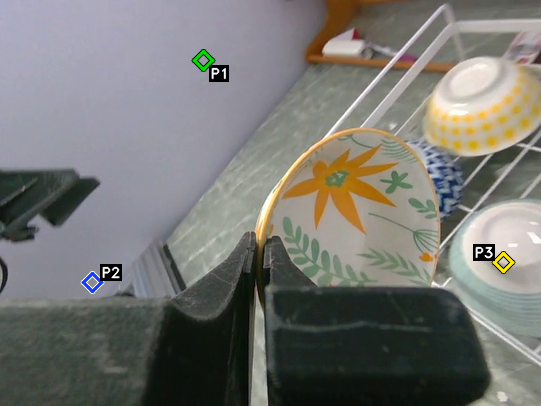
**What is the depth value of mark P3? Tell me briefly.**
Estimated at 23.4 centimetres.

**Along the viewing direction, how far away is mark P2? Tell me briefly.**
74.7 centimetres.

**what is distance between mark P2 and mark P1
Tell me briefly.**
Close to 54.6 centimetres.

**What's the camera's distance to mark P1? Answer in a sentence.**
That's 67.3 centimetres.

